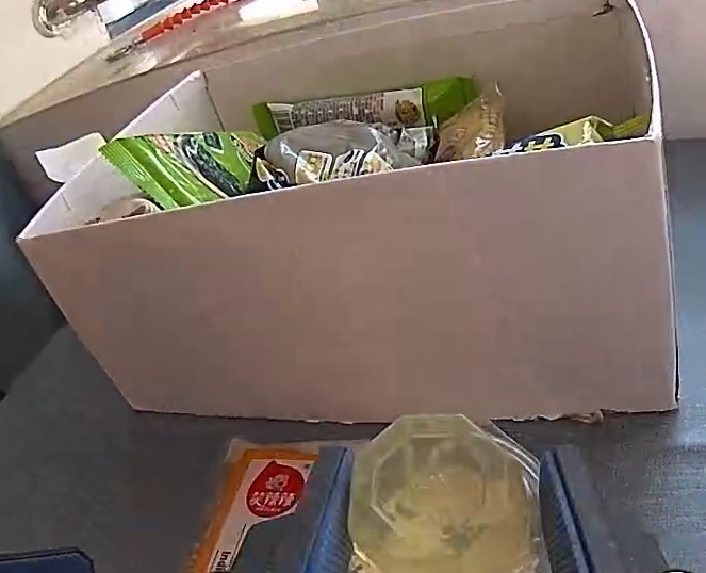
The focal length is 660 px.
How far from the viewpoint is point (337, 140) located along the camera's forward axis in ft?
1.038

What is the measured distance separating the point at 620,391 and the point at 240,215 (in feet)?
0.514

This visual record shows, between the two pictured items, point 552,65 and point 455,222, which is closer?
point 455,222

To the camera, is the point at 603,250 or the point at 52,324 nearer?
the point at 603,250

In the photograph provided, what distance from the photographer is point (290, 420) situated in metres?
0.307

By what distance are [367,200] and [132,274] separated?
11.9 cm

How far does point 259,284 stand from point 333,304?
30mm

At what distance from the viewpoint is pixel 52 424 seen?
0.376 m

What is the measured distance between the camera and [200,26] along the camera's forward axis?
2.184 ft

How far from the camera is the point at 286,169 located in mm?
308

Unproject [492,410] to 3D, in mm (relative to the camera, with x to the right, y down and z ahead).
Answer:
(56, 51, 261)

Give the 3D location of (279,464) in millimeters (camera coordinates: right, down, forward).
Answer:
(-32, 74, 268)

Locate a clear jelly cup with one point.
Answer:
(445,537)

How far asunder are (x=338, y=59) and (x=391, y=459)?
337 millimetres

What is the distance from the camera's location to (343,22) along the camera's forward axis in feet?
1.483

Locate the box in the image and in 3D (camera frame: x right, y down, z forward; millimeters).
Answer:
[392,287], at (14, 0, 232)

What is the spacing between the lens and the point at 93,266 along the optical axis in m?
0.279

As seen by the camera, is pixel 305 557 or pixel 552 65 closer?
pixel 305 557

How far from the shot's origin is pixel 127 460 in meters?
0.326
